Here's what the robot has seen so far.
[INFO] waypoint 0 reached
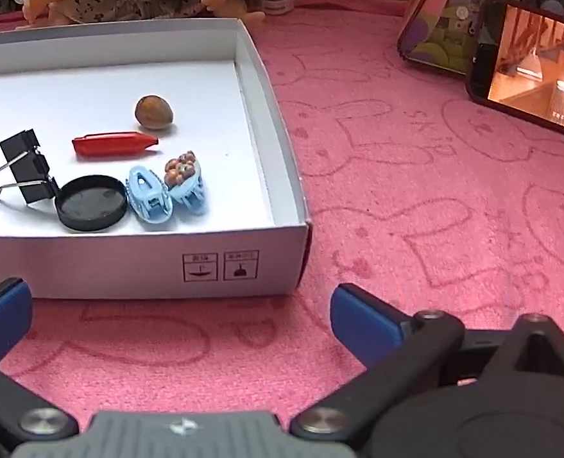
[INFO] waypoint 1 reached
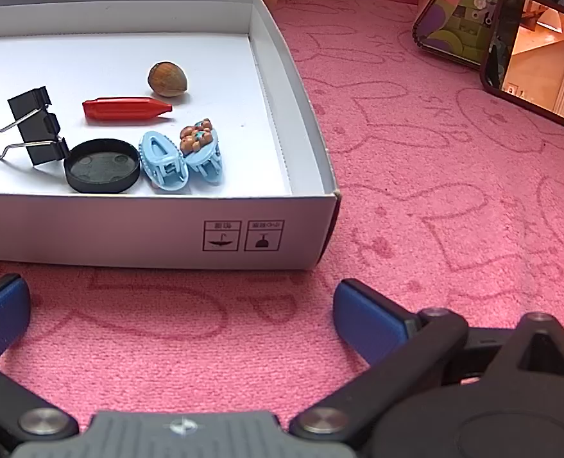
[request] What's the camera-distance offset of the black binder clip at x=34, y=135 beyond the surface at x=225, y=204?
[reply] Around 1.5 inches
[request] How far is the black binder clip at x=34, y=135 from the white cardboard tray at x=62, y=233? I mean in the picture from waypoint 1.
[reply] Around 2.6 inches
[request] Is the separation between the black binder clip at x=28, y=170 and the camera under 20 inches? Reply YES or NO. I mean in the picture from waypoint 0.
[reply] YES
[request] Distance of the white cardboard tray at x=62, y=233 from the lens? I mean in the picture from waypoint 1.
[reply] Around 5.7 inches
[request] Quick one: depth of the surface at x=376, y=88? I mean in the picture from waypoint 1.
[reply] Around 11.7 inches
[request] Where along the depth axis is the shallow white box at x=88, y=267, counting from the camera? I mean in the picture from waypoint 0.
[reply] Around 6.1 inches
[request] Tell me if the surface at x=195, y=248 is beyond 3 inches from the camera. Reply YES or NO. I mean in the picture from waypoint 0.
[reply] YES
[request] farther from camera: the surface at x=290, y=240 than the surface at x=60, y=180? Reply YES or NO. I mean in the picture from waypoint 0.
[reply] NO
